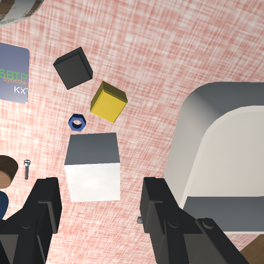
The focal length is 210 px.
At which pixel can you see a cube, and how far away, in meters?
(108,102), 0.181 meters

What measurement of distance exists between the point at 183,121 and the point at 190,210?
12.9 centimetres

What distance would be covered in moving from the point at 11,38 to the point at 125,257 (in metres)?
0.38

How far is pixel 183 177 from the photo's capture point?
21.4 centimetres

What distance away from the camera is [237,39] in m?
0.20

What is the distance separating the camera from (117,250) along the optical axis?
36.0 centimetres

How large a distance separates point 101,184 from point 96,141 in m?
0.04

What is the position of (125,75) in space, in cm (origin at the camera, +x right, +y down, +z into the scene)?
(-0.7, -5.3, 19.6)

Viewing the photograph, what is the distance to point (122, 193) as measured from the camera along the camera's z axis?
28.3cm

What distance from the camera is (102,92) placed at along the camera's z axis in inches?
6.91

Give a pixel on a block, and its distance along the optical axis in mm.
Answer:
(93, 167), 185 mm

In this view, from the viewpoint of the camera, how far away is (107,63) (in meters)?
0.19

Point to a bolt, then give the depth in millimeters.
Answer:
(26,164), 226 millimeters

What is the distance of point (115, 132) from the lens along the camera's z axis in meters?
0.23

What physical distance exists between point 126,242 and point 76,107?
26.0 cm

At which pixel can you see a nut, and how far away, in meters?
[76, 126], 0.213 meters

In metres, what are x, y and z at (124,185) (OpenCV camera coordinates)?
(-0.011, 0.072, 0.275)

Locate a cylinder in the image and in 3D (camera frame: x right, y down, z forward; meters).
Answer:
(0, 171), at (-0.142, 0.044, 0.204)

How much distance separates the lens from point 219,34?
19.0 cm

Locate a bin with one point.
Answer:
[255, 155]
